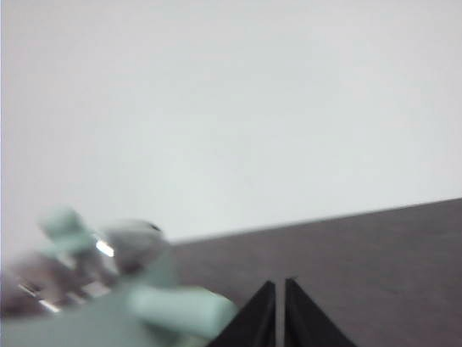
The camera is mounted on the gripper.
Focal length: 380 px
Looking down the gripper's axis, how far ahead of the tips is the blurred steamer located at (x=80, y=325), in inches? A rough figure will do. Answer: Roughly 5 in ahead of the tips.
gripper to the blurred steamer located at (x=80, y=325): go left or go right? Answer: For the blurred steamer located at (x=80, y=325), it's left.
